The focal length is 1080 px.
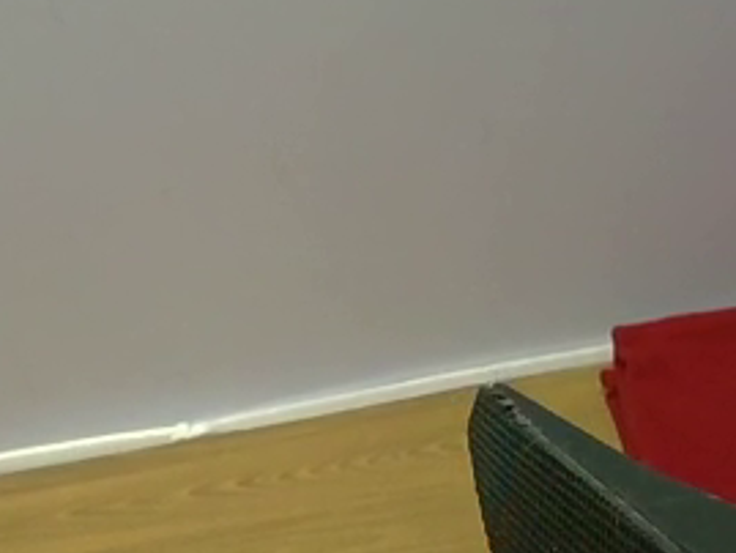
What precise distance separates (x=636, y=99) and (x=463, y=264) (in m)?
0.152

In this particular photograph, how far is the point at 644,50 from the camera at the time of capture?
0.674m

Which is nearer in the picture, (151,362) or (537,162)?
(537,162)

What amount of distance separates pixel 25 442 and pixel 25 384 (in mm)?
56

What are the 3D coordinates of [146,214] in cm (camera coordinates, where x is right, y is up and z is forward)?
(-15.4, 4.3, 73.5)

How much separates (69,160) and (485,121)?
0.277 metres

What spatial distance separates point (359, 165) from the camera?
71.4 cm

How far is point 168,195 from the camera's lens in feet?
2.385

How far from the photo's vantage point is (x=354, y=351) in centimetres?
78.3

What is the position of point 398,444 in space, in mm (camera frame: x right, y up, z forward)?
(18, -111, 720)

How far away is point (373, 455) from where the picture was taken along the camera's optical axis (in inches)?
28.25

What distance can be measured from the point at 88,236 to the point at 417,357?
0.818 ft

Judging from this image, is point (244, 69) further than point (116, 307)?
No

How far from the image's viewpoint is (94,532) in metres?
0.715

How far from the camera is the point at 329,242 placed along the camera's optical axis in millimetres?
742

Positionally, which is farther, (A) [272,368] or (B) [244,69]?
(A) [272,368]

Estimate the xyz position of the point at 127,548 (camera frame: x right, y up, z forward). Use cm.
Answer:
(-15.8, -17.8, 68.9)

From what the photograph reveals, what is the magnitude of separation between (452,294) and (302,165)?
0.139m

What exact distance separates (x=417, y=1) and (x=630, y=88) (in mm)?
141

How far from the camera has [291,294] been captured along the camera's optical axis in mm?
762

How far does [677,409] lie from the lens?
637 millimetres
